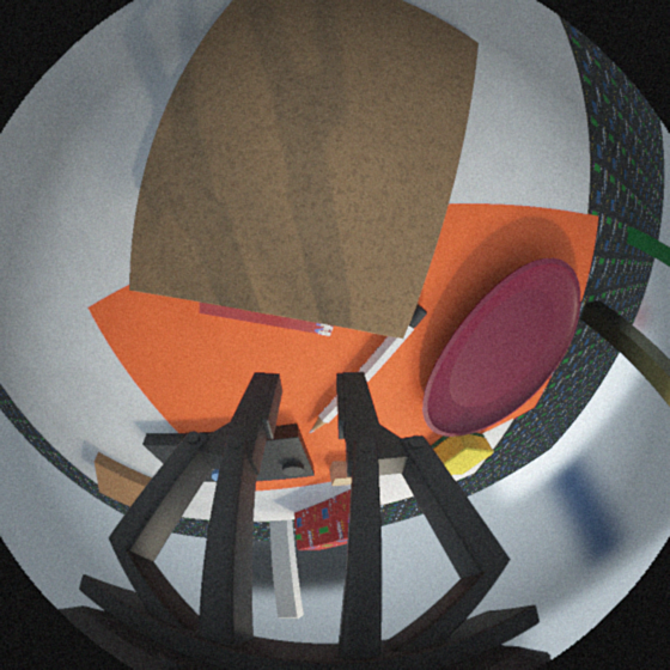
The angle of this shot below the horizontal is 55 degrees.
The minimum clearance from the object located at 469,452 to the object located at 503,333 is 0.5 cm.
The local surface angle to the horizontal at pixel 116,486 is 9 degrees.
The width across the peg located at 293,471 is 2.1 cm.
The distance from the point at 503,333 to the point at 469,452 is 14.7 cm.
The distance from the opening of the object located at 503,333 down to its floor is 1.4 cm.
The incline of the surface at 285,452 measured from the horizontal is 0 degrees.
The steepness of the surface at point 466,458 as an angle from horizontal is 0 degrees.
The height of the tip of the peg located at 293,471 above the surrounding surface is 0.6 cm.
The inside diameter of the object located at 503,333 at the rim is 19.1 cm.
